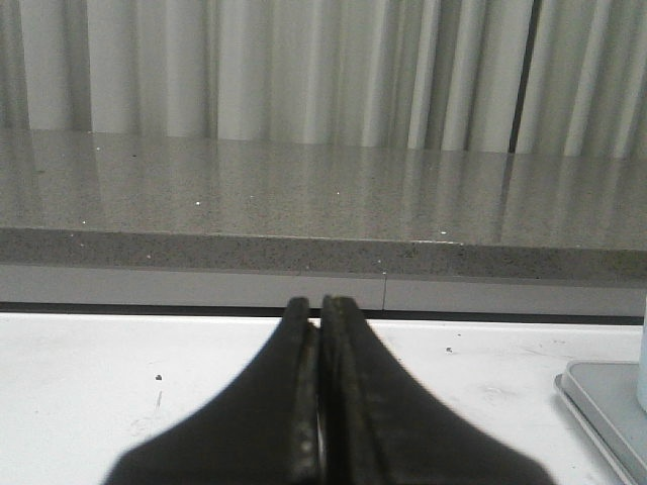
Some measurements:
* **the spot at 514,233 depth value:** 22.7 in
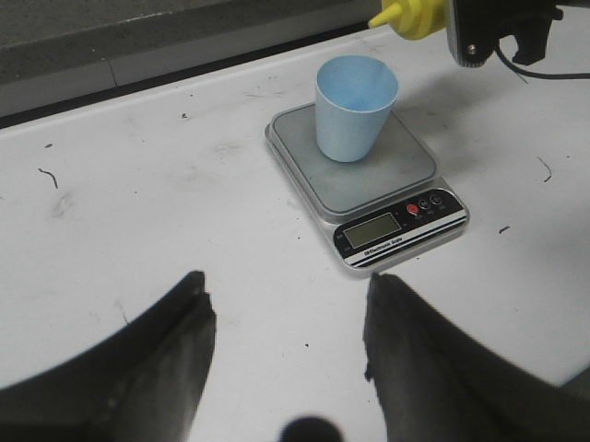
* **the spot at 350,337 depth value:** 15.4 in
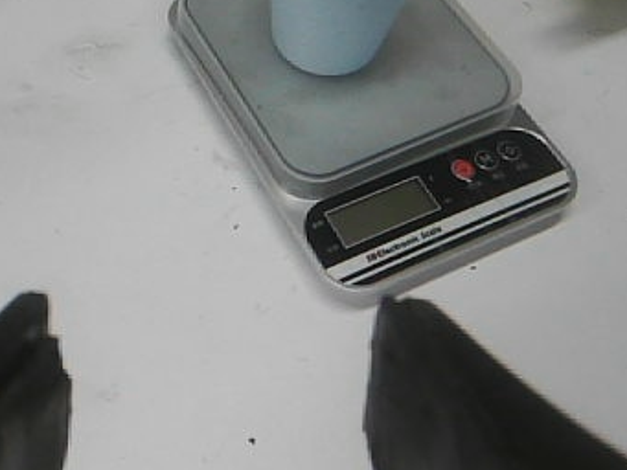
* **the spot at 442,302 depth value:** 17.3 in
